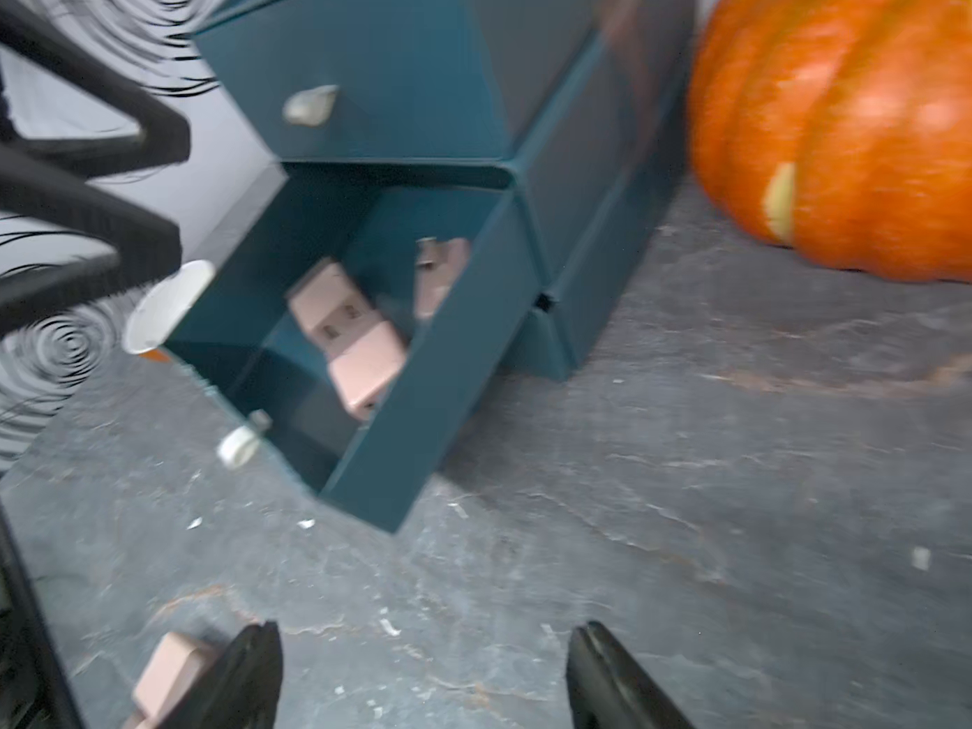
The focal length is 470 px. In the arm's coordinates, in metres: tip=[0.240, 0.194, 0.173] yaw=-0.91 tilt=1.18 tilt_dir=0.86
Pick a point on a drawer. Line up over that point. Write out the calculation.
Drawer: at (354, 213)
Going straight down, the gripper lands at: (584, 717)
Offset right in the picture ≈ -0.093 m
Offset up in the picture ≈ 0.294 m
Picture right, in the arm's axes = (cos(yaw), sin(yaw)) = (cos(-0.91), sin(-0.91)) = (0.614, -0.790)
Picture up, in the arm's axes = (-sin(yaw), cos(yaw)) = (0.790, 0.614)
Move = offset right × picture right + offset up × picture up = -0.093 × (0.614, -0.790) + 0.294 × (0.790, 0.614) = (0.175, 0.254) m
New position = tip + move = (0.240, 0.194) + (0.175, 0.254) = (0.415, 0.448) m
Distance to move = √(0.175² + 0.254²) = 0.308 m
Lined up before the move (within 0.02 m)? 0.308 ≥ 0.02, so no
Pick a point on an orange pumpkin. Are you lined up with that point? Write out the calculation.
Orange pumpkin: at (899, 91)
Going straight down, the gripper lands at: (584, 717)
Offset right in the picture ≈ 0.176 m
Offset up in the picture ≈ 0.172 m
Picture right, in the arm's axes = (cos(yaw), sin(yaw)) = (cos(-0.91), sin(-0.91)) = (0.614, -0.790)
Picture up, in the arm's axes = (-sin(yaw), cos(yaw)) = (0.790, 0.614)
Move = offset right × picture right + offset up × picture up = 0.176 × (0.614, -0.790) + 0.172 × (0.790, 0.614) = (0.244, -0.033) m
New position = tip + move = (0.240, 0.194) + (0.244, -0.033) = (0.484, 0.161) m
Distance to move = √(0.244² + (-0.033)²) = 0.246 m
Lined up (within 0.02 m)? 0.246 ≥ 0.02, so no
